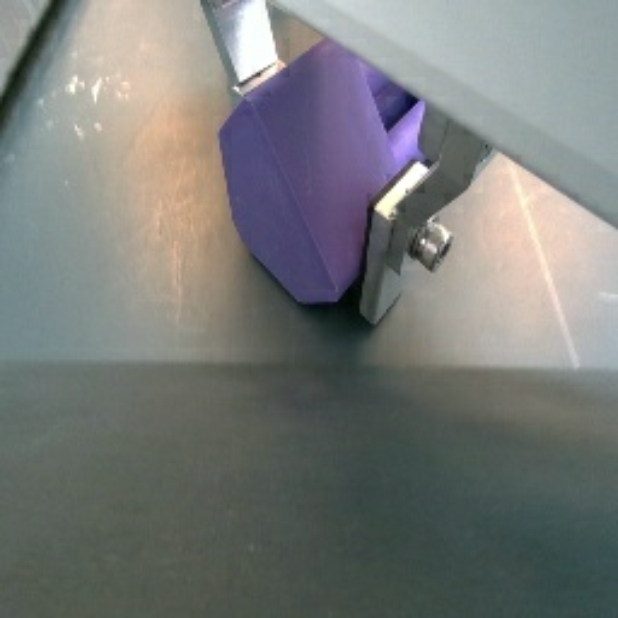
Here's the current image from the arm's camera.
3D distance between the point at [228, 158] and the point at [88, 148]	0.093 m
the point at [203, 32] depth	0.225 m
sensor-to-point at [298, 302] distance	0.142 m
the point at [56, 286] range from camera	0.150 m
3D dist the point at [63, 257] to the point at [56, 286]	0.011 m
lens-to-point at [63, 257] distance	0.156 m
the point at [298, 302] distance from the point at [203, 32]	0.159 m
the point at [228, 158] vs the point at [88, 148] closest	The point at [228, 158]
